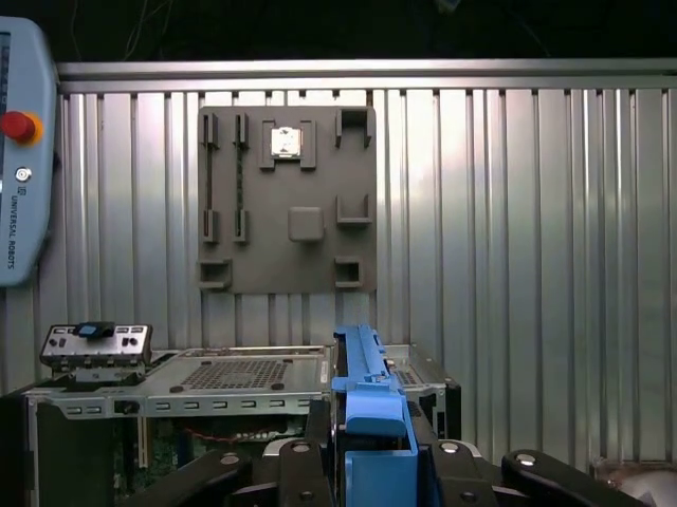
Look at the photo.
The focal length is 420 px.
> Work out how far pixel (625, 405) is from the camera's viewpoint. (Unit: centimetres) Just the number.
50.2
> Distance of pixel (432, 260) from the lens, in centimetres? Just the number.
49.9
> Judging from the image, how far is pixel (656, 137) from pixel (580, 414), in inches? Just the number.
13.8
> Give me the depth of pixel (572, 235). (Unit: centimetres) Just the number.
50.2
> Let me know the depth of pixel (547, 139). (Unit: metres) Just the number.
0.501
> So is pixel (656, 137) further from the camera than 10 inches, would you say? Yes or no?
yes
